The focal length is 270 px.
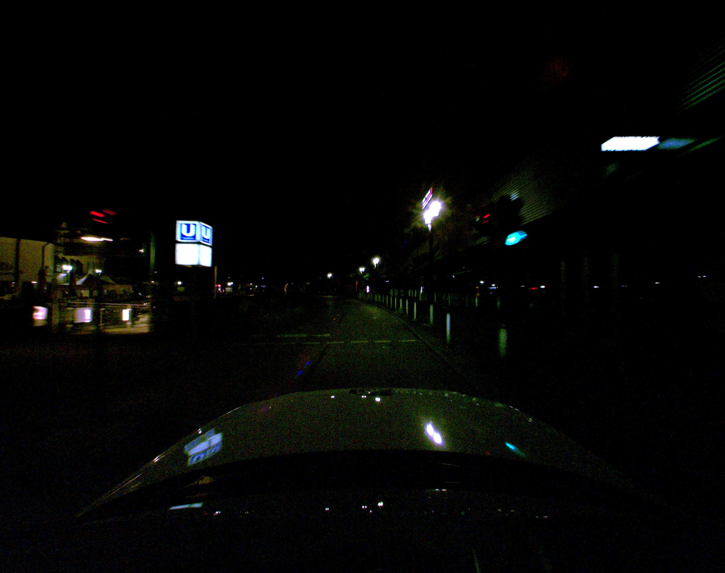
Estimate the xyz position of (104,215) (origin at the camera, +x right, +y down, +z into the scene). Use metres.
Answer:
(-4.67, -1.21, 4.81)

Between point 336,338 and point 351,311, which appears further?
point 351,311

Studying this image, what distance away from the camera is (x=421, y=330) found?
9558mm

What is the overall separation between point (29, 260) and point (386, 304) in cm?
3780

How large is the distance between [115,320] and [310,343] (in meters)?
11.3

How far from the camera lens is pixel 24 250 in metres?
28.3

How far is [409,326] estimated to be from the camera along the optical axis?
10.3 m

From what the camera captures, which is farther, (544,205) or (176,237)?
(176,237)

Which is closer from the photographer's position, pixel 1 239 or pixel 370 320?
pixel 370 320

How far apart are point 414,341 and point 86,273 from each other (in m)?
53.2

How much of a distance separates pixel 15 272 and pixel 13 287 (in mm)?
5560

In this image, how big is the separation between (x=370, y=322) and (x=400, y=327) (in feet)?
6.71

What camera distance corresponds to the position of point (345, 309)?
2088 centimetres

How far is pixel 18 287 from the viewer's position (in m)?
33.9

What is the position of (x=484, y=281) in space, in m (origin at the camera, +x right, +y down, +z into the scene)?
(5.86, -0.19, 13.64)

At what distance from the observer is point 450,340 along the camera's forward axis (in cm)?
760

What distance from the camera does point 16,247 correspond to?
91.2 ft

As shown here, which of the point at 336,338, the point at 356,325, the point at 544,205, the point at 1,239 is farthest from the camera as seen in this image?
the point at 1,239

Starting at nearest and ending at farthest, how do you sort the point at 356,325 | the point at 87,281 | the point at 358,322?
the point at 356,325 → the point at 358,322 → the point at 87,281

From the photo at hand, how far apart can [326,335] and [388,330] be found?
7.32 ft

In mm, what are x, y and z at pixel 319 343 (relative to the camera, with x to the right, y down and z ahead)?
(-1381, 1657, 7836)

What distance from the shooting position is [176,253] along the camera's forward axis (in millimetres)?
8953

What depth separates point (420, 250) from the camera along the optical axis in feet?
72.8
